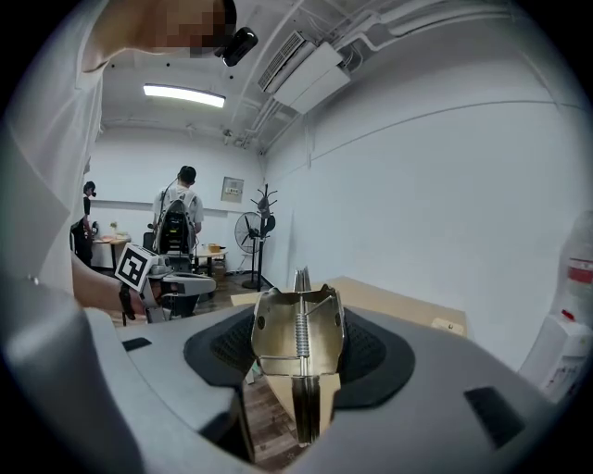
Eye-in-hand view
Checking pixel (334, 143) against pixel (292, 280), the farther from the camera turns out to be pixel (292, 280).
Of the two, pixel (415, 143) and pixel (271, 278), the one nearest the camera is pixel (415, 143).
As the crow flies, pixel (334, 143) to pixel (271, 278) is 2.51m.
The camera sees pixel (279, 247) at a depth of 2.47m.
The distance between the lens and pixel (235, 287) is 2.55m.
The camera depth at pixel (209, 210) is 2.87m.
The 3D distance between pixel (235, 287) and pixel (292, 280) comes to 1.28m.
